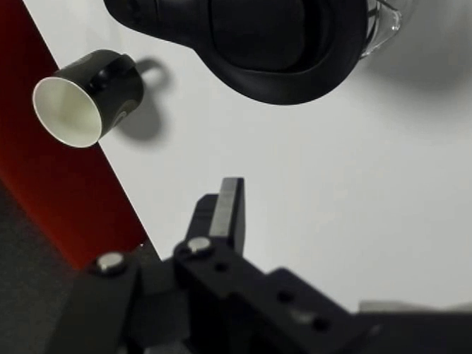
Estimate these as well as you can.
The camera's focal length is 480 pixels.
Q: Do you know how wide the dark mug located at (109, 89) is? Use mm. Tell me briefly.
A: The dark mug located at (109, 89) has a width of 84 mm.
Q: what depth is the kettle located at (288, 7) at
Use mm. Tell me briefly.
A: The kettle located at (288, 7) has a depth from the camera of 259 mm.
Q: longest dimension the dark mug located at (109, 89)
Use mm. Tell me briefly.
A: The longest visible dimension of the dark mug located at (109, 89) is 127 mm.
